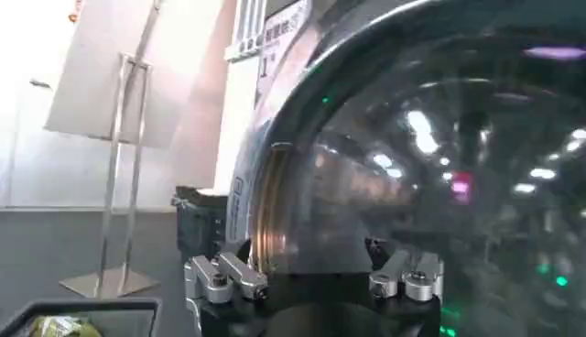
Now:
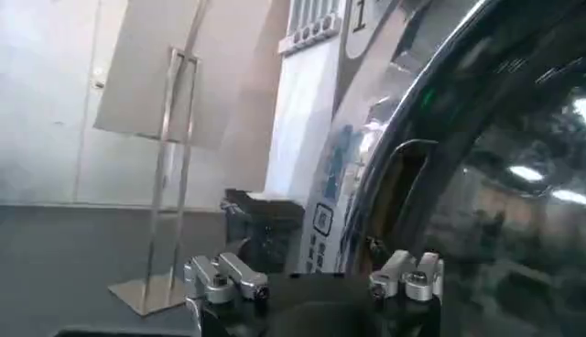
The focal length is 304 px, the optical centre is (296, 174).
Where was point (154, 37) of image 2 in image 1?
[105, 44]
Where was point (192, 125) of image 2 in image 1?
[144, 125]
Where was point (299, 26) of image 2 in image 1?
[245, 35]
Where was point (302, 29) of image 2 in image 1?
[247, 39]
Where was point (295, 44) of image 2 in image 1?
[240, 52]
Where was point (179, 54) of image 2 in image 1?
[130, 61]
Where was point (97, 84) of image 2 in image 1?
[32, 82]
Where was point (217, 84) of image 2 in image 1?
[167, 88]
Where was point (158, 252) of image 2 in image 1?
[109, 249]
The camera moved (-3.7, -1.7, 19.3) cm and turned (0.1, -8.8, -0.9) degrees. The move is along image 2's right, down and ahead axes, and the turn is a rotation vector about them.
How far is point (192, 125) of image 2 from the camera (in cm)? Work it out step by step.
In image 1: (144, 125)
Lens distortion: small
Corrected for the turn = (144, 125) rotated by (-0.1, 8.8, 0.9) degrees = (199, 127)
Shift in x = 199 - 192 = 7 px, too small to triangulate
Depth ~ 142.0 cm
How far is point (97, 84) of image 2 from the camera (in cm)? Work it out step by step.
In image 1: (32, 82)
Lens distortion: small
Corrected for the turn = (32, 82) rotated by (-0.1, 8.8, 0.9) degrees = (106, 89)
Shift in x = 106 - 97 = 9 px, too small to triangulate
Depth ~ 285.5 cm
